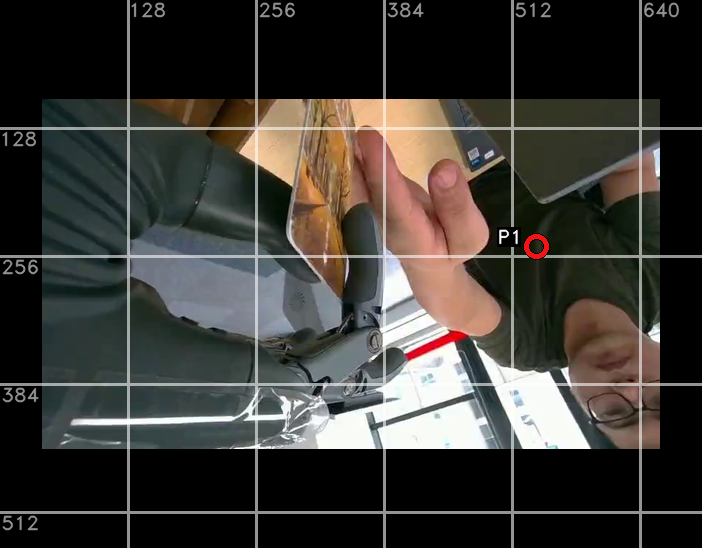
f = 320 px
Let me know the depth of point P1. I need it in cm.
62.0 cm

